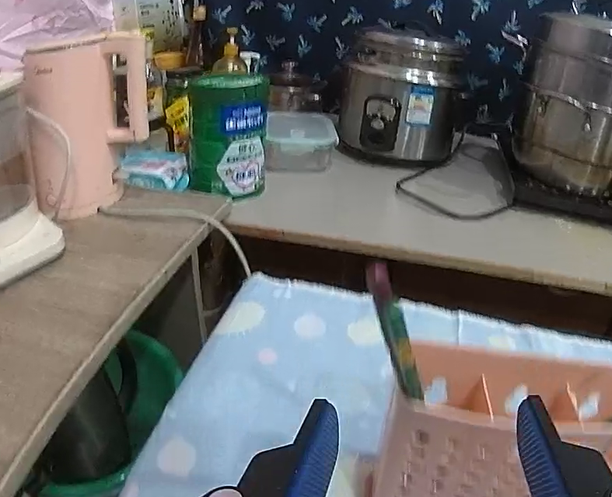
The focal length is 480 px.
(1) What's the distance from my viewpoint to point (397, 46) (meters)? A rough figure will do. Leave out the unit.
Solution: 0.81
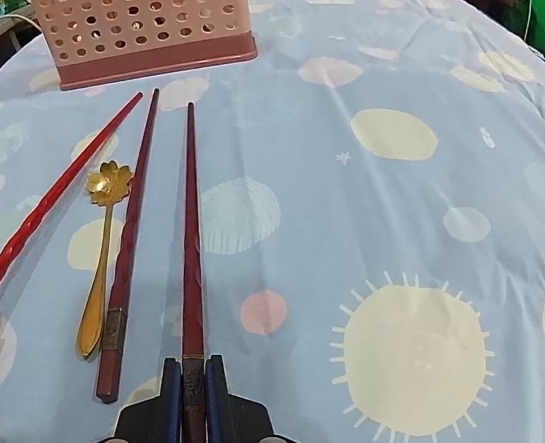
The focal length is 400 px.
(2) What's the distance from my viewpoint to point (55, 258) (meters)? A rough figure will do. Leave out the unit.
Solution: 0.18
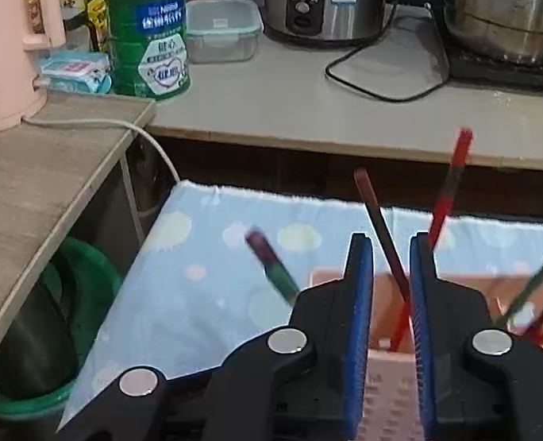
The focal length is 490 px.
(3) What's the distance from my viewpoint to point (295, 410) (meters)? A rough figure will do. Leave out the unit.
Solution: 0.07
